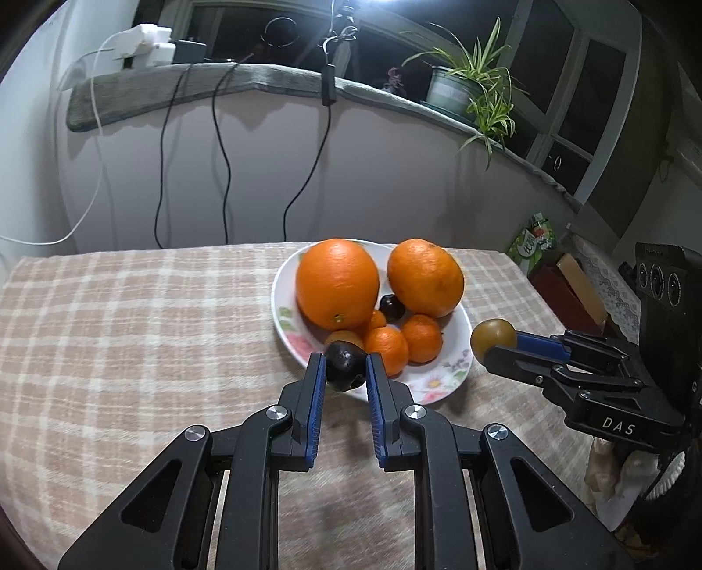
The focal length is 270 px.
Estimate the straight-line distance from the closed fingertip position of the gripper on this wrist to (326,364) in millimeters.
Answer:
11

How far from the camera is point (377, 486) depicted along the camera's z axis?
0.463 ft

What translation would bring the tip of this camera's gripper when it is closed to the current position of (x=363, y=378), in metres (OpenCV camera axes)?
(0.008, 0.006, -0.007)

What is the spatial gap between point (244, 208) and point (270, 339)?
1.011 feet

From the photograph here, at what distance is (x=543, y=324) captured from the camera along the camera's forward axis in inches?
13.30

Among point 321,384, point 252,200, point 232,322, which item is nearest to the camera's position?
point 321,384

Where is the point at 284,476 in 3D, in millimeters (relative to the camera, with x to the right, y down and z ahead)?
(-38, 113, 134)

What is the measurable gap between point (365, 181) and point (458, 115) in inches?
10.44

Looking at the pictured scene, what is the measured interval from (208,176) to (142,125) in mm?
145

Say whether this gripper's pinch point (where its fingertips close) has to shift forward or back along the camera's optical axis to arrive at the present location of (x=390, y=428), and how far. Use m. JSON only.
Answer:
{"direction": "back", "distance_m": 0.056}

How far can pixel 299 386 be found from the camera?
0.099m

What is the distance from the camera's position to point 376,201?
0.509 metres

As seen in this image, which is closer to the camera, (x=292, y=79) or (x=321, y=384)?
(x=321, y=384)

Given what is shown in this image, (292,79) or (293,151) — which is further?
(293,151)

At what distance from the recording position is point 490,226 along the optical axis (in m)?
0.688

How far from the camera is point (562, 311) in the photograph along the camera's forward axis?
64.6 centimetres

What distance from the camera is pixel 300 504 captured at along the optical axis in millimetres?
122

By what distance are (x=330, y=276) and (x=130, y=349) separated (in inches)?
6.49

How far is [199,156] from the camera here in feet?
1.080

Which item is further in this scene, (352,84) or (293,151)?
(293,151)

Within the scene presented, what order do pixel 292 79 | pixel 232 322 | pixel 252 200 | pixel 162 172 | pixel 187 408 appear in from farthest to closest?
pixel 252 200 → pixel 162 172 → pixel 292 79 → pixel 232 322 → pixel 187 408

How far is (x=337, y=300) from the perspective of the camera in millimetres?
178

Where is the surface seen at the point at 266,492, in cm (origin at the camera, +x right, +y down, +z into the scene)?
(-1.9, 4.6, 4.8)

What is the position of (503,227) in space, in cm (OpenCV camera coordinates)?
(48.3, -19.8, 71.0)

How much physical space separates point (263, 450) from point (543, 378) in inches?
5.58

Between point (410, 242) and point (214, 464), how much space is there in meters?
0.208

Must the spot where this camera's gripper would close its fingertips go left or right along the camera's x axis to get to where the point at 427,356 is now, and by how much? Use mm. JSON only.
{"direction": "right", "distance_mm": 65}
